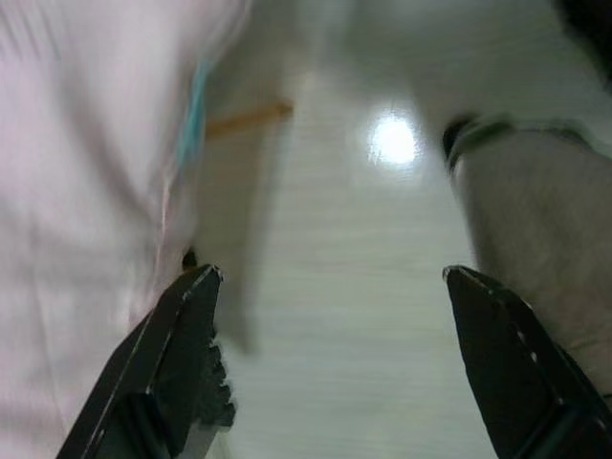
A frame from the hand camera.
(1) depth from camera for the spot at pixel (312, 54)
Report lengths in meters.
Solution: about 0.529 m
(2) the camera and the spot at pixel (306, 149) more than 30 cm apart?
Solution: yep
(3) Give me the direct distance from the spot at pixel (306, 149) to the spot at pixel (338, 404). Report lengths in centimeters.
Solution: about 47.4 cm
